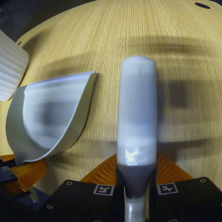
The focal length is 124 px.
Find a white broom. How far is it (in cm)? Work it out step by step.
Pixel: (137, 111)
Edge pixels: (116, 145), (156, 146)
Apparent size = sqrt((156 - 116)**2 + (146 - 145)**2) = 40 px
True size ~ 3.6 cm
Depth = focal length * true size / apparent size = 124 * 3.6 / 40 = 11.2 cm
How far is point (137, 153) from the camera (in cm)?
10.1
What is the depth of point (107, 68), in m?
0.18
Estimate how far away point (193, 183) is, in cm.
6.7
